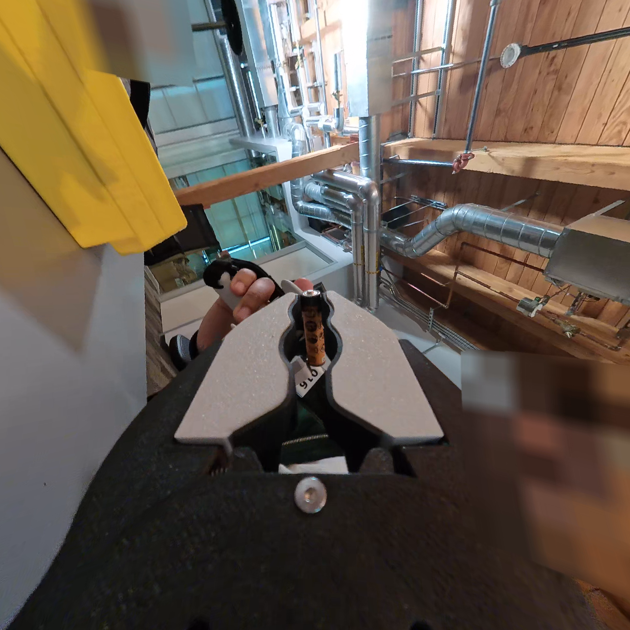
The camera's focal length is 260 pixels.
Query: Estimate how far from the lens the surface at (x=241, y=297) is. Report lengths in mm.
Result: The depth is 225 mm.
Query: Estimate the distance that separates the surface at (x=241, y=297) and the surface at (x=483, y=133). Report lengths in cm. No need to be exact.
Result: Looks like 312 cm.
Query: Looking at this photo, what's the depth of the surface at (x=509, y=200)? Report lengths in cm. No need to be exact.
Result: The camera is 242 cm from the surface at (x=509, y=200).
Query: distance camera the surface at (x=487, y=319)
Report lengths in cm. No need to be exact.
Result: Depth: 297 cm.
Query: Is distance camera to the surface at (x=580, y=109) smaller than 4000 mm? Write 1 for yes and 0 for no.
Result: 1
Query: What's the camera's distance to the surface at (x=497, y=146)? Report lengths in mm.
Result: Roughly 2145 mm.
